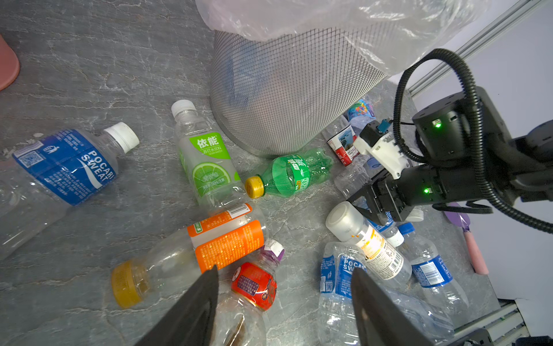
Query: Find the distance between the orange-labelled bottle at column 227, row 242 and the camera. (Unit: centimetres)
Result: 21.7 centimeters
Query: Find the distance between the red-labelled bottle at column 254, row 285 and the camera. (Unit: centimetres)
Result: 21.9 centimeters
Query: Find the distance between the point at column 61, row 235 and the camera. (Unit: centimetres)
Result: 20.5 centimeters
